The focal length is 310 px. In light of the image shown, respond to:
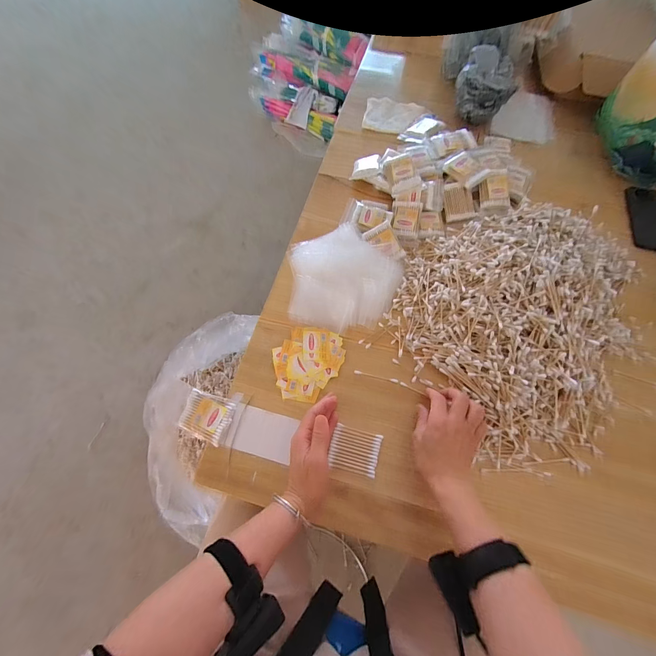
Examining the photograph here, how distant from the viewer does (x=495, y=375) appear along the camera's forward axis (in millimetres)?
443

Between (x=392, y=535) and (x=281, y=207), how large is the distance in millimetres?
1294

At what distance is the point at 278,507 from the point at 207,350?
0.585m

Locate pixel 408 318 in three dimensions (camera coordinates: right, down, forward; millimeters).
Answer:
(137, -17, 520)

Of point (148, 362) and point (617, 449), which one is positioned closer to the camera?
point (617, 449)

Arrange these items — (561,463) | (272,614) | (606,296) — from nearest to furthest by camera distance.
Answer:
(272,614), (561,463), (606,296)

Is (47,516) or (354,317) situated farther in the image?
(47,516)

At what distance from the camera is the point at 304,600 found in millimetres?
387

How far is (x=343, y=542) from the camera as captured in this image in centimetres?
81.3

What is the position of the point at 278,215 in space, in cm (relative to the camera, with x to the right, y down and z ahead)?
(-22.0, -49.7, 135.2)

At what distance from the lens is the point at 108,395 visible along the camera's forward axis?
1.039 m

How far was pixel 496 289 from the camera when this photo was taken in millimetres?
490

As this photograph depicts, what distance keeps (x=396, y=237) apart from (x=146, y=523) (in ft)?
3.163

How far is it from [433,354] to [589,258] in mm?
308

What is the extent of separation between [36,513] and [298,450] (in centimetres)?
103.6

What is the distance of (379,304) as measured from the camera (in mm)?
515

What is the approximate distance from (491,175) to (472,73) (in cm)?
26.8

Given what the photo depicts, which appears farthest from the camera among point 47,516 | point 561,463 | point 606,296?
point 47,516

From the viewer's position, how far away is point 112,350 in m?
1.128

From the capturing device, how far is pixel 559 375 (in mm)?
437

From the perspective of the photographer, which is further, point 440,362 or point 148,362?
point 148,362

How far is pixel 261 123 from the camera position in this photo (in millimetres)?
1601

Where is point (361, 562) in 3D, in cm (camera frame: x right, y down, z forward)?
(8.5, 60.3, 78.5)
